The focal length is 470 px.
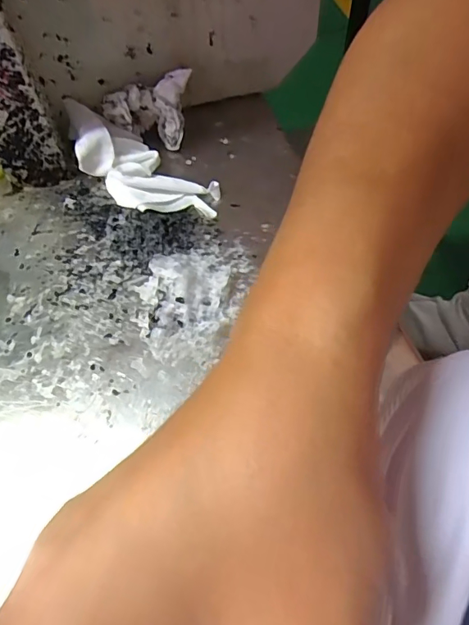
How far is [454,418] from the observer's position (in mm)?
151

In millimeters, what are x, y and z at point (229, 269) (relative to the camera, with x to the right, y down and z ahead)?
(-3, -25, 278)

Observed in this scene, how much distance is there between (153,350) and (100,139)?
147mm

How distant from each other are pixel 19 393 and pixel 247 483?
189mm

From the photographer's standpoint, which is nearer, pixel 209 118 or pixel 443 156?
pixel 443 156

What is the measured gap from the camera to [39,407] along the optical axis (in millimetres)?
240

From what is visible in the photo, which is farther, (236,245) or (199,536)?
(236,245)

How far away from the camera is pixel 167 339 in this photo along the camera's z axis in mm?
253

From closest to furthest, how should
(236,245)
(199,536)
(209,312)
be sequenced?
(199,536) → (209,312) → (236,245)

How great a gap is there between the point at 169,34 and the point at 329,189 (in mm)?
229

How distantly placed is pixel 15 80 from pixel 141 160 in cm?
8.3

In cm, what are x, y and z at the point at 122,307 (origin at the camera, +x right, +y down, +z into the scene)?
(-6.4, -0.3, 26.8)

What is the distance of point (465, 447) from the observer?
0.141m

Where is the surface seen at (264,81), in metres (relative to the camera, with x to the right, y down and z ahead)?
(0.023, -0.175, 0.357)

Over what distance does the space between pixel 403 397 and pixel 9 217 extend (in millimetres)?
265

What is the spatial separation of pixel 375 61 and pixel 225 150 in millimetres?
170

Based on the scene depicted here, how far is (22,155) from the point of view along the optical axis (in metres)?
0.300

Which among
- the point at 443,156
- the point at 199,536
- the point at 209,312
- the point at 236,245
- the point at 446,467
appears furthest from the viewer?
the point at 236,245

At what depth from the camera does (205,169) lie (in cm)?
33.0

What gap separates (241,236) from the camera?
0.292 meters

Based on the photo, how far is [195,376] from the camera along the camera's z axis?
24.4 centimetres

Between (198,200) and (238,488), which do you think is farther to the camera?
(198,200)

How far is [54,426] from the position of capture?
234 mm
